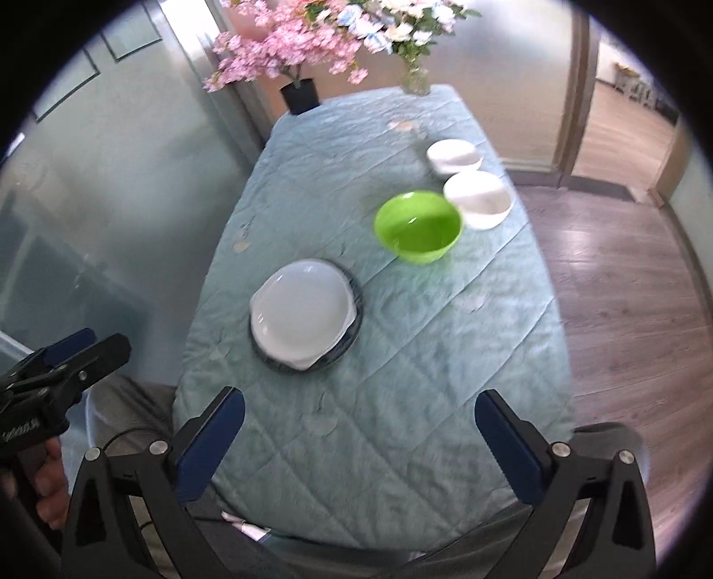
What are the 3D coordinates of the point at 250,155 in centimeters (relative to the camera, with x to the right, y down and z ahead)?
(-43.5, -61.2, 91.2)

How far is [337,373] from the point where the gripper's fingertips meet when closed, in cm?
21.4

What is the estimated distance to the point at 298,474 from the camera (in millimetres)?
285

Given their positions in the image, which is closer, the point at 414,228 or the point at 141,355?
the point at 414,228

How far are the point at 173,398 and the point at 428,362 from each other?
42.0cm

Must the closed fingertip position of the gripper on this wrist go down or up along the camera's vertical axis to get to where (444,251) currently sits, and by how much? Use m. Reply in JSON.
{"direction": "up", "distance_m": 0.106}

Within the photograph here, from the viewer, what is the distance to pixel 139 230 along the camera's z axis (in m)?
0.627

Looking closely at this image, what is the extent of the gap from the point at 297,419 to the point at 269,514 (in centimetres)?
14.2

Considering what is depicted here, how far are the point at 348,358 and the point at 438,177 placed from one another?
1.204 ft

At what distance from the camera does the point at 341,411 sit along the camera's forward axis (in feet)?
1.031

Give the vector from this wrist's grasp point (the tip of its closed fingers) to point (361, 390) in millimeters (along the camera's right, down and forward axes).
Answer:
(2, 64, 191)

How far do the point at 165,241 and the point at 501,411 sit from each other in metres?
1.001

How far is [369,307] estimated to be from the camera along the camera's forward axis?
1.210 feet

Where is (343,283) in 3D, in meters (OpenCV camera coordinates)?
(-0.020, -0.032, 0.358)

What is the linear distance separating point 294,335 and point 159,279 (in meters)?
0.698

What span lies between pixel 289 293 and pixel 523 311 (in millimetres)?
322

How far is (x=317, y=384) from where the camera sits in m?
0.336

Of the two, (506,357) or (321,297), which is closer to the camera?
(506,357)

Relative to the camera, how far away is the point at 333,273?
36.8 cm

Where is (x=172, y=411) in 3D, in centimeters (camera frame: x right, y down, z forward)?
(-31.1, 17.3, 35.5)

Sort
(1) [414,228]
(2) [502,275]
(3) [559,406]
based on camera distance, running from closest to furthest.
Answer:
(3) [559,406] → (2) [502,275] → (1) [414,228]

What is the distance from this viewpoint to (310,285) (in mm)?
382

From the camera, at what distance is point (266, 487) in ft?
0.927

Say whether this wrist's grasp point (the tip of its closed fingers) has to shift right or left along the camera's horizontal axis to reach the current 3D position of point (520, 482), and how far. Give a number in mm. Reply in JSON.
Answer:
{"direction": "right", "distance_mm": 51}

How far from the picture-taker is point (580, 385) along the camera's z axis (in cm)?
62.4

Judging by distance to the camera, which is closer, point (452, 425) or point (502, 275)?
point (452, 425)

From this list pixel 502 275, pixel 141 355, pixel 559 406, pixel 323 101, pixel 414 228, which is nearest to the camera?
pixel 559 406
